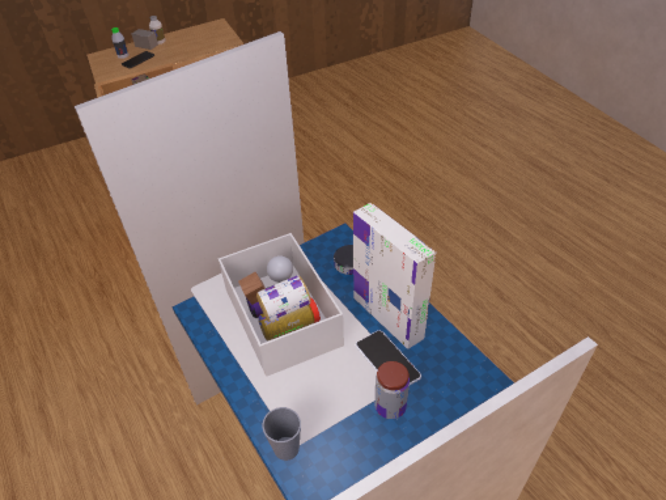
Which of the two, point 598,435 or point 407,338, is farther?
point 598,435

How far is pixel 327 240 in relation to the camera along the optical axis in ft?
5.29

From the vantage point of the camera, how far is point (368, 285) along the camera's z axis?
1358 mm

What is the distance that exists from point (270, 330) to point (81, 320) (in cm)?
167.3

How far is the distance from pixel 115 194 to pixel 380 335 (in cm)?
79.5

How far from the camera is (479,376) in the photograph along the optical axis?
1285 millimetres

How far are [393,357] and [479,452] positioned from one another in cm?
32.2

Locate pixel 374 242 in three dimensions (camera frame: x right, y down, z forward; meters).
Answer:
(0.088, -0.015, 1.237)

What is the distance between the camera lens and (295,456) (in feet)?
3.77

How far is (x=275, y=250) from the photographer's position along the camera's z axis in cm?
147.1

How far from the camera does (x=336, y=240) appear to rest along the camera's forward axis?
161.1 cm

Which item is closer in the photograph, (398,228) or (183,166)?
(398,228)

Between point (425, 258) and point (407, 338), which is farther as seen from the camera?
point (407, 338)

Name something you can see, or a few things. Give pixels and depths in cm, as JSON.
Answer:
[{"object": "phone", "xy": [385, 351], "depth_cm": 132.7}, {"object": "ball", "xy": [279, 268], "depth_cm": 138.4}, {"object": "jar", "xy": [391, 390], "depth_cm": 113.5}]

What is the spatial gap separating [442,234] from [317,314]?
66.77 inches

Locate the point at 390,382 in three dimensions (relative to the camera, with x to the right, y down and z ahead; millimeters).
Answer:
(113, 263, 1129)

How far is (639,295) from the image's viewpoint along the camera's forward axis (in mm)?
2616

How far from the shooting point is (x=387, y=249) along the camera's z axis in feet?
3.95
